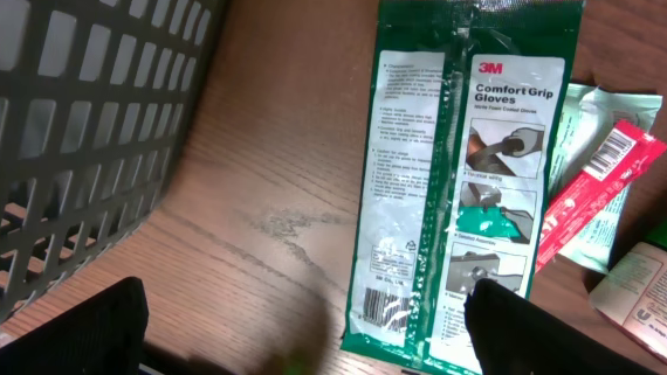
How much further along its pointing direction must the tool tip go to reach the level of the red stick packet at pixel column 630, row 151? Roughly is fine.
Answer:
About 15 centimetres along the axis.
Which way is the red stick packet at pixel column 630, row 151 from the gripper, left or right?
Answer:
Easy: right.
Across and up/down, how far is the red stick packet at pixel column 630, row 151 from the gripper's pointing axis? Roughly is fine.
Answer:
Shift 21 centimetres to the right and 3 centimetres down.
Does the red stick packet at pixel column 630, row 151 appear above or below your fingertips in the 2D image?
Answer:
In the 2D image, the red stick packet at pixel column 630, row 151 is above the fingertips.
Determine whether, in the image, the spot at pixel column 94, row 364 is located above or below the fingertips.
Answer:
In the image, the spot at pixel column 94, row 364 is below the fingertips.
